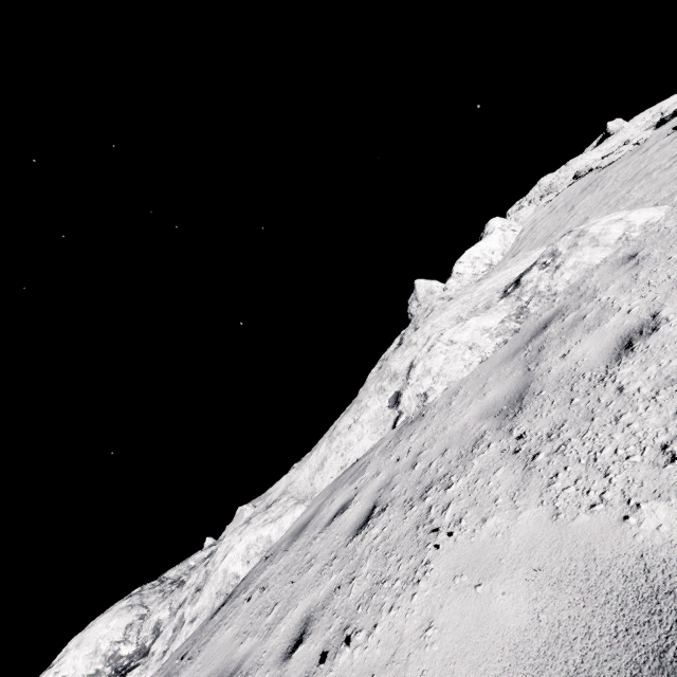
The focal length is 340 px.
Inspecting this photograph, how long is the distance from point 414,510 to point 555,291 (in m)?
4.46

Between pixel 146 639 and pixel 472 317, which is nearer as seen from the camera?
pixel 472 317

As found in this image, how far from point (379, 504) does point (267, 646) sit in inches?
68.8

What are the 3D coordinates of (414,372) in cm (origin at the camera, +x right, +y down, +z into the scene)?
(157, 71, 702)

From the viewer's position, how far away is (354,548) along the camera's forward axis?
142 inches

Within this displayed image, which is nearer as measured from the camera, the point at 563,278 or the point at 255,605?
the point at 255,605

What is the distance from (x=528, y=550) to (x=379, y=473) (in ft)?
10.6

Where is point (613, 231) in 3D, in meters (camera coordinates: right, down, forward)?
(4.39, -1.72, 5.41)

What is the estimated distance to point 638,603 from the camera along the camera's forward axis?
1.39 m

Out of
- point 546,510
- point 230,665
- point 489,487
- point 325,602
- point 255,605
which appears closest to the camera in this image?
point 546,510

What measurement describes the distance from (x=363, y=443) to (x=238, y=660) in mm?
4121

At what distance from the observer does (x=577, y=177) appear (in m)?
22.3

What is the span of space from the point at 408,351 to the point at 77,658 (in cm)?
1006

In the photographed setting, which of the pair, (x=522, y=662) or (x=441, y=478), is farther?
(x=441, y=478)

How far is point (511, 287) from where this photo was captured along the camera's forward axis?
22.9ft

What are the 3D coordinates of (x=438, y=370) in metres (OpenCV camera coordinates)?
(1.87, 0.60, 6.32)

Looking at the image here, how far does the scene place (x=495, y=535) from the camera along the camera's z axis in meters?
2.22

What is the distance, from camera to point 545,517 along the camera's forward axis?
6.70 ft

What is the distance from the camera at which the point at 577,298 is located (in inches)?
186

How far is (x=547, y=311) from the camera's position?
5.25m

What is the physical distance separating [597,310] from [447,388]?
2585 mm

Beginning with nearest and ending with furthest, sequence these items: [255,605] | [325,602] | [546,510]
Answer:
[546,510], [325,602], [255,605]

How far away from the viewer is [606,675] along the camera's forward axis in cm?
129
